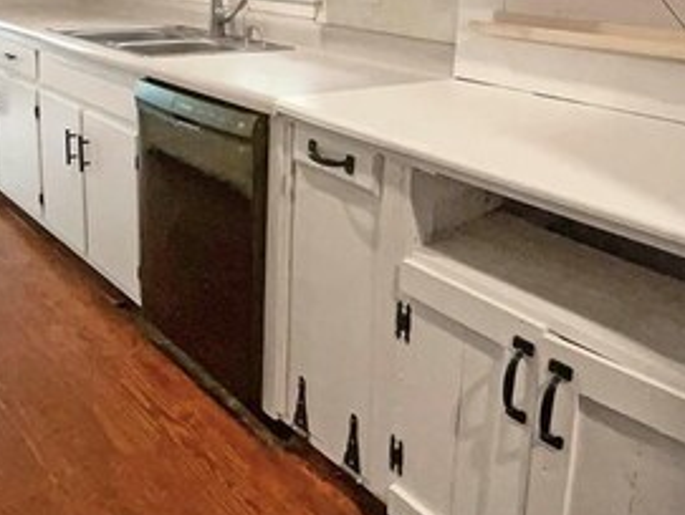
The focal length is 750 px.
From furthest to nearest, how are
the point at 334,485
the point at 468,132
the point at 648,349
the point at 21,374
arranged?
1. the point at 21,374
2. the point at 334,485
3. the point at 468,132
4. the point at 648,349

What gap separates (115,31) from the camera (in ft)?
9.58

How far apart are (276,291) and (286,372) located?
0.20m

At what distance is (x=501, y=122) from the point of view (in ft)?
4.77

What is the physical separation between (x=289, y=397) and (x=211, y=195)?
0.52m

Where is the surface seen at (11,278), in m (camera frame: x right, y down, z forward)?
(-1.17, 0.05, 2.89)

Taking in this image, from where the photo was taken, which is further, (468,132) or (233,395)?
(233,395)

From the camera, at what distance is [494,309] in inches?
49.1

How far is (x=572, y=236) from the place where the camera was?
1.49 metres

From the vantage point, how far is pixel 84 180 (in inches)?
105

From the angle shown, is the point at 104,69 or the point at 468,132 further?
the point at 104,69

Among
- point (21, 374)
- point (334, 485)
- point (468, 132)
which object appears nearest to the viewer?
point (468, 132)

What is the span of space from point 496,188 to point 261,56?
136 centimetres

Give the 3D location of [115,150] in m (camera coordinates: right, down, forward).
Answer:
(-0.70, -0.35, 2.43)

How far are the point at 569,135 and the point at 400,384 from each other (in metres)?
0.59

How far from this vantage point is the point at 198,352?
2.13m

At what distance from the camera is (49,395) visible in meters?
2.19

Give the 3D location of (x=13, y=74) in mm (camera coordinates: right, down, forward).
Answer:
(-1315, -763, 3127)

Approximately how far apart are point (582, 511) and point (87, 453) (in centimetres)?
124

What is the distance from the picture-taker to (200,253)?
78.6 inches

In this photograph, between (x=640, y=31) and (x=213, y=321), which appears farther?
(x=213, y=321)

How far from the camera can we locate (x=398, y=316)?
1.48 metres

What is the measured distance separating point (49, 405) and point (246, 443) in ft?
1.82
